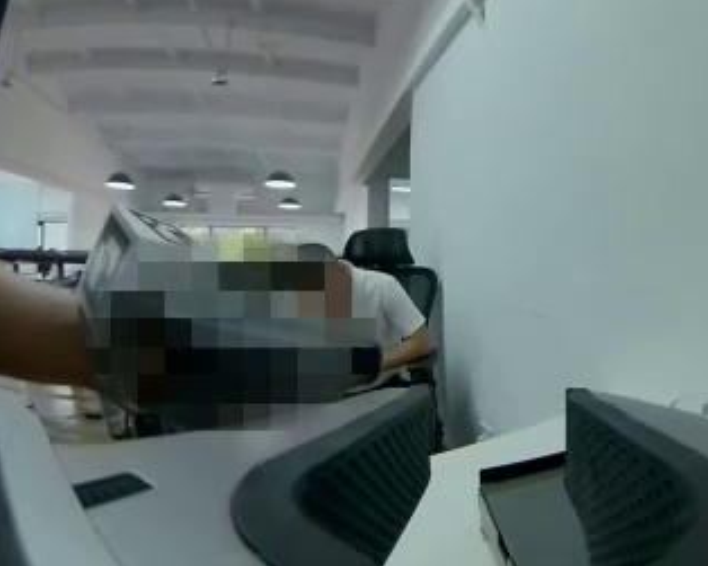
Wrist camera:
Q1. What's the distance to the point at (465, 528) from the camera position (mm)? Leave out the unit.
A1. 383

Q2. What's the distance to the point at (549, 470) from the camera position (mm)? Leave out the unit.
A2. 358

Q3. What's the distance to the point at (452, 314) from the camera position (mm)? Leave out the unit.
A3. 1460

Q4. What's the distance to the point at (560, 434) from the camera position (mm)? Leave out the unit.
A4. 523

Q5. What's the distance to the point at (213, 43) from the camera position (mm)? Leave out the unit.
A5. 3640

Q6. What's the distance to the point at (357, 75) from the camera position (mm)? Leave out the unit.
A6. 4107

